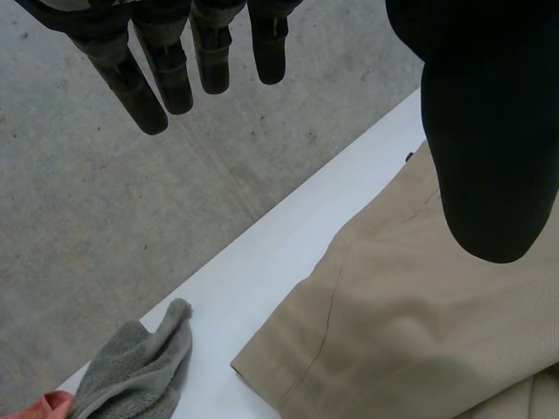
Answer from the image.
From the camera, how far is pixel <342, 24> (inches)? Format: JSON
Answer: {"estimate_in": 31.0}
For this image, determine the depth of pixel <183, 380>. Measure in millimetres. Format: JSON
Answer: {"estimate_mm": 400}
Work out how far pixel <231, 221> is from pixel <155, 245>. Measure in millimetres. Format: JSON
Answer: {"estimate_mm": 161}
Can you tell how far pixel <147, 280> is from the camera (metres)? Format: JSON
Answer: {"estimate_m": 0.677}
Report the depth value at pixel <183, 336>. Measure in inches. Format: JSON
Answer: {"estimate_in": 17.9}
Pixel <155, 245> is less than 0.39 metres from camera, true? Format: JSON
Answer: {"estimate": false}
